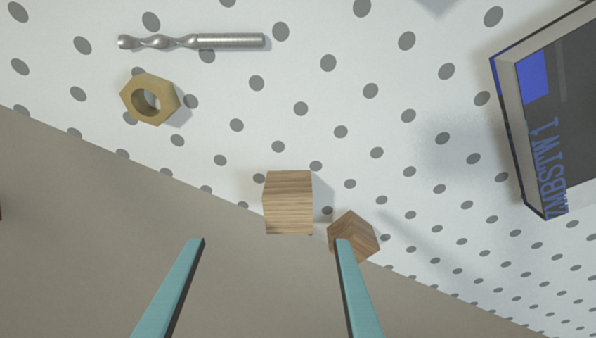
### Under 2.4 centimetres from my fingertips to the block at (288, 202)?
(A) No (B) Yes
(A) No

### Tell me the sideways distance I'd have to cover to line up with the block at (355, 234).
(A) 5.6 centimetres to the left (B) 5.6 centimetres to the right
(B) 5.6 centimetres to the right

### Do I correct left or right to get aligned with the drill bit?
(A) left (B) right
(A) left

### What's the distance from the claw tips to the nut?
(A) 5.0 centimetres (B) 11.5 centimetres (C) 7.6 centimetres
(B) 11.5 centimetres

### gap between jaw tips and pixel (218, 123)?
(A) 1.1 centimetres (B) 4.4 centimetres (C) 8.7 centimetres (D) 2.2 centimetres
(C) 8.7 centimetres

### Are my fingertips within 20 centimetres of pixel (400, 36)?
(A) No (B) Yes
(B) Yes

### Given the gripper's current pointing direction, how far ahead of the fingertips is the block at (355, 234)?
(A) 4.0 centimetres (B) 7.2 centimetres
(A) 4.0 centimetres

